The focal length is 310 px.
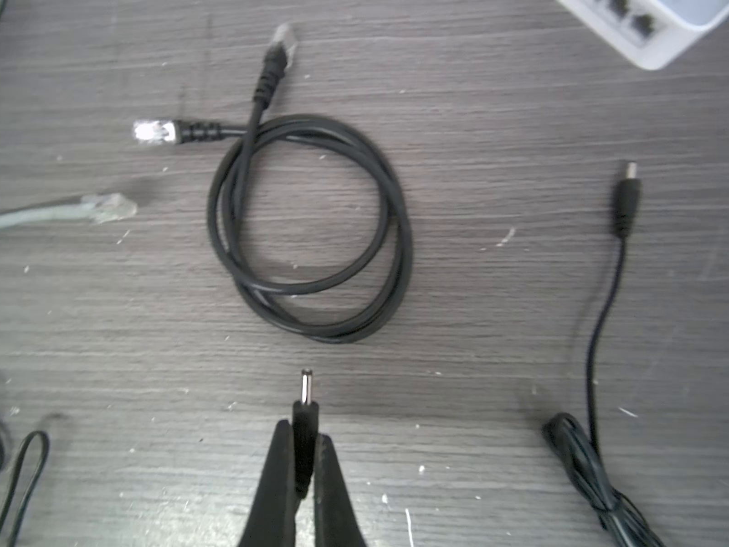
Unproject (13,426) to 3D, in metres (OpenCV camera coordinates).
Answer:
(-0.184, 0.075, 0.133)

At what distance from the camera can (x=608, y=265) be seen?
16.8 cm

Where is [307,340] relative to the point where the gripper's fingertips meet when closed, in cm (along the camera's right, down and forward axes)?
(-1.4, -2.0, 5.9)

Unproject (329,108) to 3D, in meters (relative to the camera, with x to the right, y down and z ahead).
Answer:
(-0.021, -0.086, 0.171)

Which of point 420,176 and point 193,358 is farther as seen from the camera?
point 420,176

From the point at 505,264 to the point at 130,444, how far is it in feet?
0.675

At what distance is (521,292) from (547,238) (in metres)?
0.029

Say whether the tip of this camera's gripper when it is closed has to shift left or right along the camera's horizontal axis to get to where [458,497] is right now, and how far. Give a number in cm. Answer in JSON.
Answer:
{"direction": "right", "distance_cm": 5.7}

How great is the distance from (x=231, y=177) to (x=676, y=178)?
8.70 inches

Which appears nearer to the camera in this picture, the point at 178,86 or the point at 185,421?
the point at 185,421

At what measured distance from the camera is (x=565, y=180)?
0.568ft

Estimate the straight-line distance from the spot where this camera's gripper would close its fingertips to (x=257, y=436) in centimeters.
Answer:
6.7

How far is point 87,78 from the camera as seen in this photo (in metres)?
0.163

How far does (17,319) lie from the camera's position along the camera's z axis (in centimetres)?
14.1

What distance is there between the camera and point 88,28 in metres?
0.168

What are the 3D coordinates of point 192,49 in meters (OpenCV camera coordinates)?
(-0.103, -0.126, 0.170)

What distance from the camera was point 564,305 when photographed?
0.164 meters

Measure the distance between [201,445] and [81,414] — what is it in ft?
0.219

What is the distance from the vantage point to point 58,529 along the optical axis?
0.422 ft

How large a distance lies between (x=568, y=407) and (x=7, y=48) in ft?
1.222

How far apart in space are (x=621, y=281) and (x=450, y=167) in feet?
0.312

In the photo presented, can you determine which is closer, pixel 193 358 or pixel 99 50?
pixel 193 358

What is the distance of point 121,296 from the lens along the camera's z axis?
5.78 inches

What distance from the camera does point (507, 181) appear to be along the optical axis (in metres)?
0.171

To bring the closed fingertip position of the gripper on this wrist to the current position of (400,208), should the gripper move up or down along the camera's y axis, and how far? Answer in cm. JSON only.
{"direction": "up", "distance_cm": 8.1}
